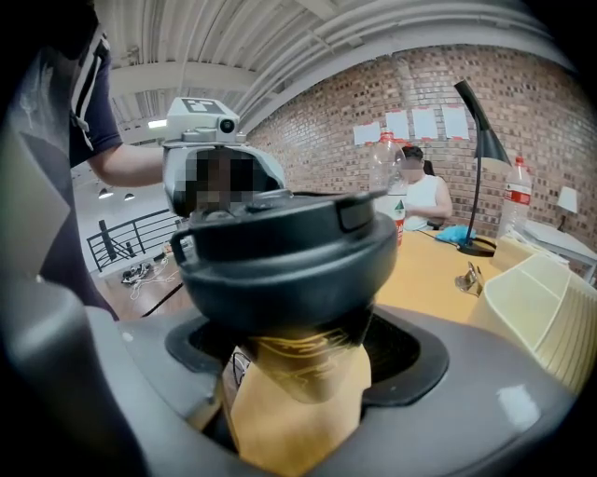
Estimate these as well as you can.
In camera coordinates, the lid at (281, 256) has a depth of five centimetres.
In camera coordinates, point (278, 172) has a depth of twelve centimetres.
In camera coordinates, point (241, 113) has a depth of two hundred twenty centimetres.
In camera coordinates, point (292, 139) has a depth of two hundred one centimetres.
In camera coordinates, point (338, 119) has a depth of one hundred forty-one centimetres.
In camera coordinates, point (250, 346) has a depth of six centimetres.
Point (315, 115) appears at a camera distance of one hundred fifty-eight centimetres.
